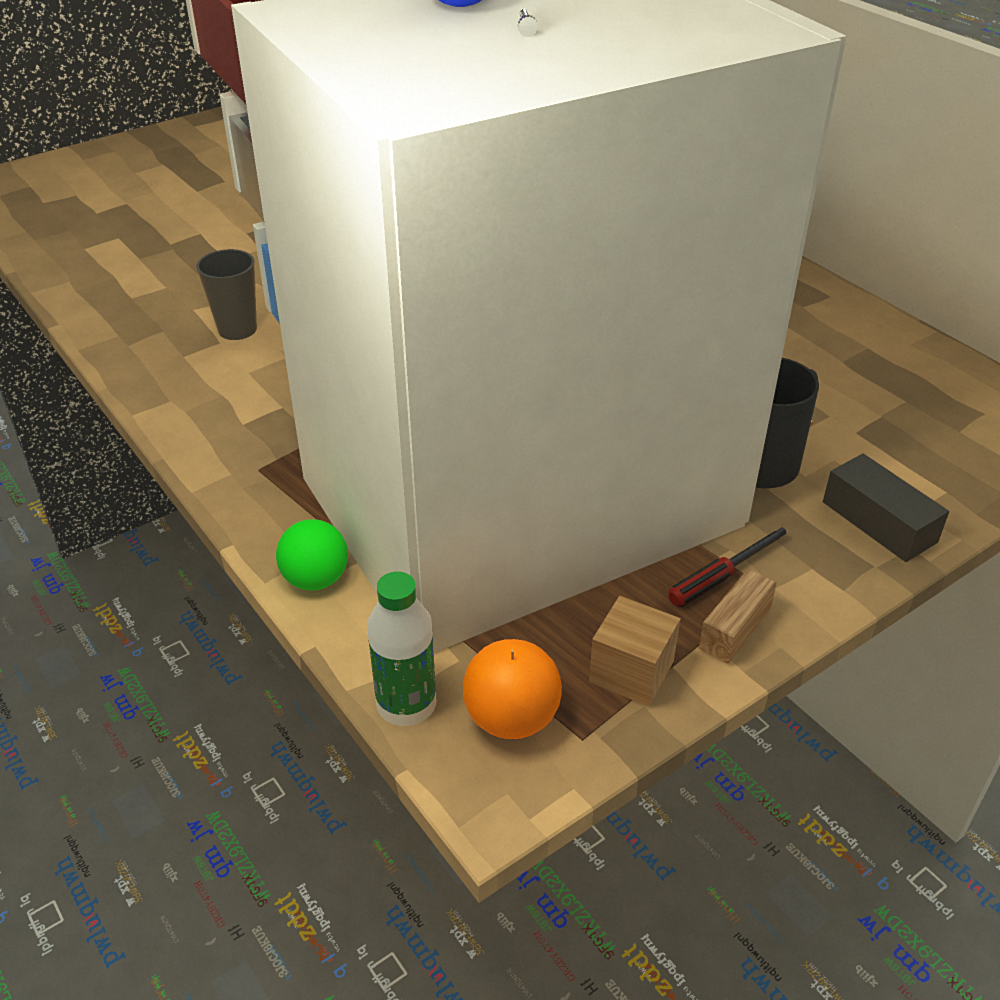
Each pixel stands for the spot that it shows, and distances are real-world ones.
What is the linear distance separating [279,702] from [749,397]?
121.9cm

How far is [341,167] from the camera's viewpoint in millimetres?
756

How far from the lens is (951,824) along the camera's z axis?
175.0 centimetres

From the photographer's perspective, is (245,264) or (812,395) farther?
(245,264)

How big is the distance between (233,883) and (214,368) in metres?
0.83

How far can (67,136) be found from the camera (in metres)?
1.78

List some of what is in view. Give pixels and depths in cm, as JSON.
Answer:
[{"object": "screwdriver", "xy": [716, 572], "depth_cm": 105.2}, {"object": "cup", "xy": [230, 291], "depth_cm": 132.6}]

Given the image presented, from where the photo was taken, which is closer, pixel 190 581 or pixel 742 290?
pixel 742 290

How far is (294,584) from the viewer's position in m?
1.04

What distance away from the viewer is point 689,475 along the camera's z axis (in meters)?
1.03

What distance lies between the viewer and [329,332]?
91.3 centimetres

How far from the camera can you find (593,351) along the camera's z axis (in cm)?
87.5

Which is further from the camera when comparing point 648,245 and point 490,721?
point 490,721

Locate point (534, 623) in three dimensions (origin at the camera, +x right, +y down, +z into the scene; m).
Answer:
(0.032, 0.113, 1.031)

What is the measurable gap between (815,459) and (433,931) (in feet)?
3.02

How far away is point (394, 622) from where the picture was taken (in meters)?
0.87

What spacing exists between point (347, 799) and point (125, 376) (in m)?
0.82

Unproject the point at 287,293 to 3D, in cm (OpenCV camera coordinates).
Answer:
(-18.8, -18.3, 99.3)
